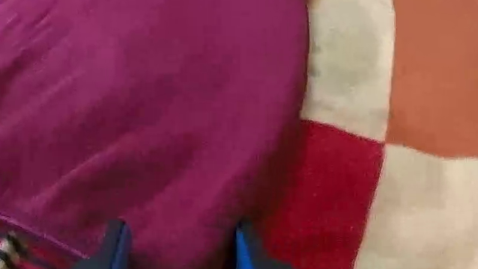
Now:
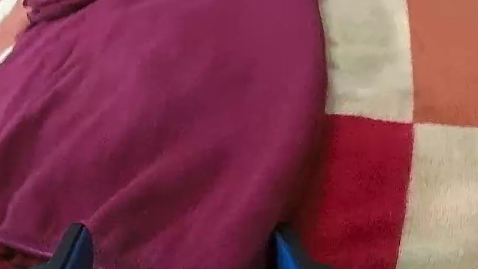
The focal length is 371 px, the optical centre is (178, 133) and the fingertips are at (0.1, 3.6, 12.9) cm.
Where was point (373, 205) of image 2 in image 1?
[335, 216]
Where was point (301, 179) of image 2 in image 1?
[268, 179]
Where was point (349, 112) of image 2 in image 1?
[323, 121]
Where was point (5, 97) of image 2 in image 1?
out of view
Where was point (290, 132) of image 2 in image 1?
[263, 130]
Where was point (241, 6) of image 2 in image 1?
out of view
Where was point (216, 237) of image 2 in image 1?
[179, 225]
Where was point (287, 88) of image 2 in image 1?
[266, 86]
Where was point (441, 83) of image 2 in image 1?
[416, 109]
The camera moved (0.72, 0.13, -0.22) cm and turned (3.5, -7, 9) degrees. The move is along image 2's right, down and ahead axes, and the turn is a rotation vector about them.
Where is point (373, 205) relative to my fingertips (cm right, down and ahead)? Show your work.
Same point in image 1: (335, 216)
Lens distortion: too large to triangulate
Estimated depth ≈ 11.3 cm
Right of the camera ≈ 6.7 cm
Down from the camera ≈ 2.5 cm
From the fingertips = (right, down, depth) - fingertips = (6.7, 2.5, 11.3) - (0.1, 3.6, 12.9) = (6.6, -1.1, -1.6) cm
If I closed now, would that point be between the fingertips? no
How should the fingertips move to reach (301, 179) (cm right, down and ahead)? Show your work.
Same point in image 1: (268, 179)
Lens distortion: too large to triangulate
Estimated depth ≈ 12.3 cm
Right of the camera ≈ 4.3 cm
Down from the camera ≈ 1.6 cm
From the fingertips = (right, down, depth) - fingertips = (4.3, 1.6, 12.3) - (0.1, 3.6, 12.9) = (4.2, -2.0, -0.6) cm
If I closed now, would that point be between the fingertips? no
